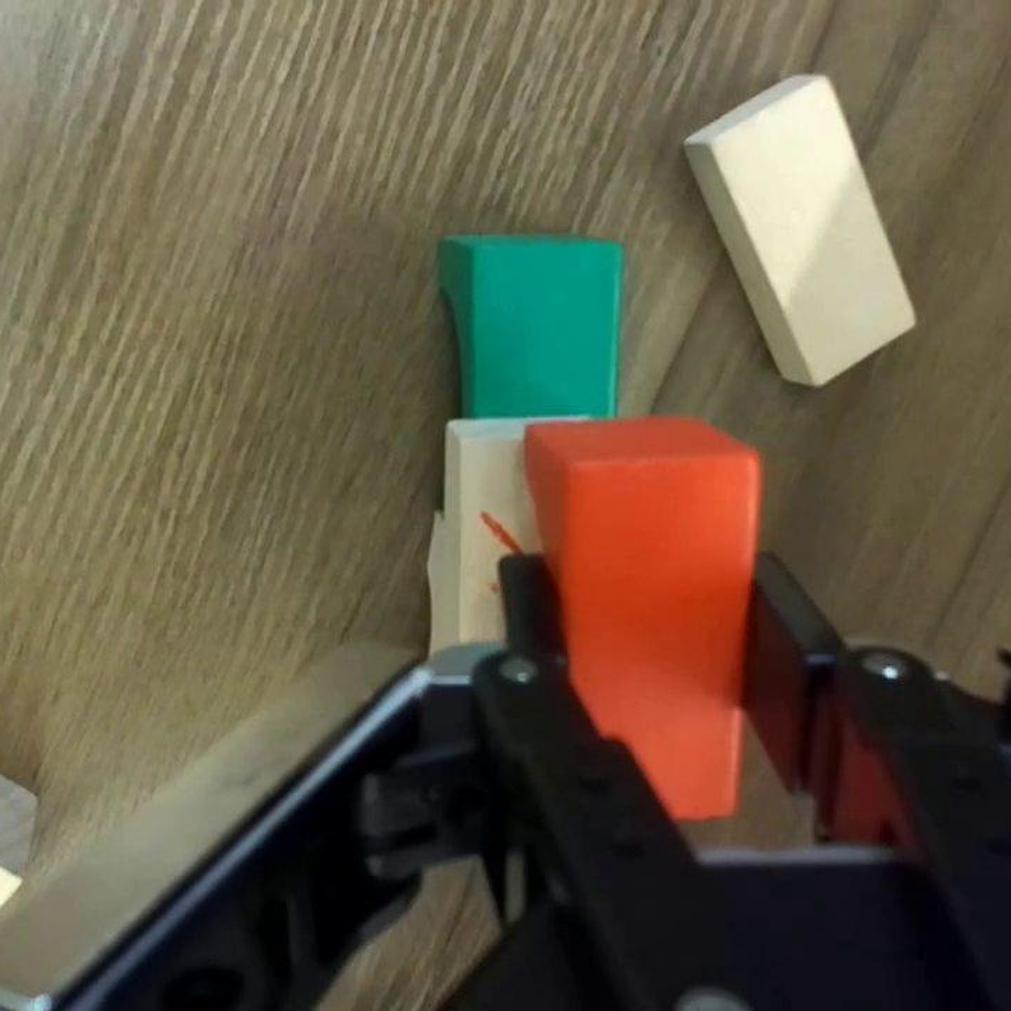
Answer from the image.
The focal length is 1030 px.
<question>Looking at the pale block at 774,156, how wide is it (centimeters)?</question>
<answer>3.1 centimeters</answer>
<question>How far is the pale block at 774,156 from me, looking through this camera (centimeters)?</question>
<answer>21.1 centimeters</answer>
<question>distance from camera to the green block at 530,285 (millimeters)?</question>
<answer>191 millimeters</answer>
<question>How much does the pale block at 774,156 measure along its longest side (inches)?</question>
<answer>2.4 inches</answer>
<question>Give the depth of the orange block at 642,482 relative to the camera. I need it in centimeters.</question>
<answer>15.2 centimeters</answer>
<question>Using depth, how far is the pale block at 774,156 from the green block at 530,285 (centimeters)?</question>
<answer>6.3 centimeters</answer>
